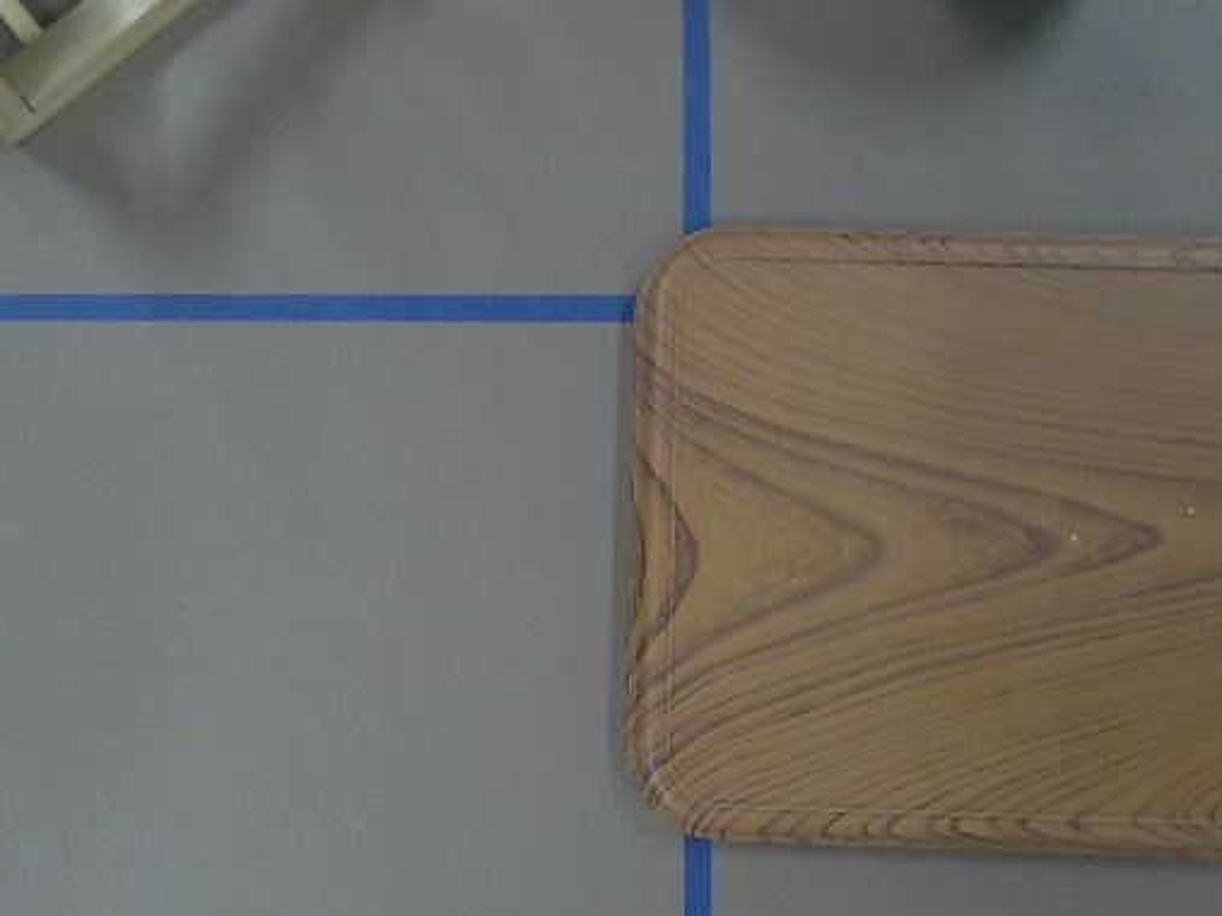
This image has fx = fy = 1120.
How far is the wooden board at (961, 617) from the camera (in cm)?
39.3
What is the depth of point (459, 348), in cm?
41.3
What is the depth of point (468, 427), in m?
0.411
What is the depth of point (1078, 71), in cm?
41.2
